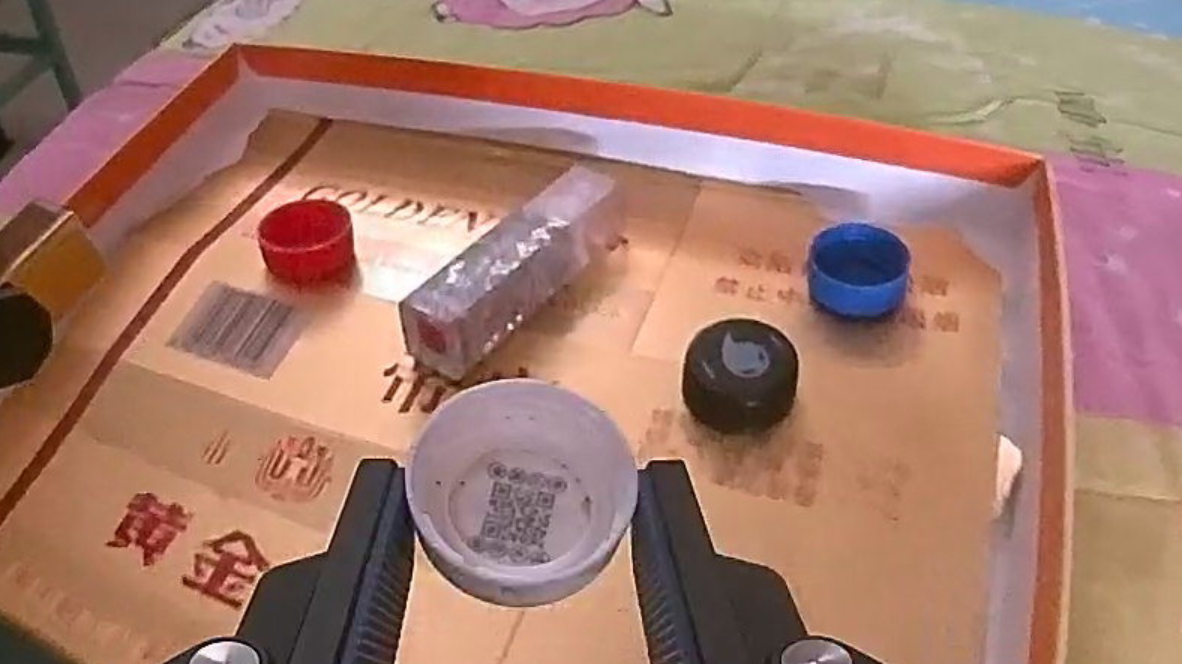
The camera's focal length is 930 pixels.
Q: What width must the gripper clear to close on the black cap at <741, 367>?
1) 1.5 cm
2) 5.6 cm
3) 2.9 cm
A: 3
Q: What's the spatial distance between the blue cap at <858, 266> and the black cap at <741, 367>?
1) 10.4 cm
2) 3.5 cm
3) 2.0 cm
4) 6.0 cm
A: 4
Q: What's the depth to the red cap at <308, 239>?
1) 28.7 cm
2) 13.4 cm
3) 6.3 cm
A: 1
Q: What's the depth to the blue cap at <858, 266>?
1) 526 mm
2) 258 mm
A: 2
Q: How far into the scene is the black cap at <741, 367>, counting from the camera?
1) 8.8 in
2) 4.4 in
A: 1
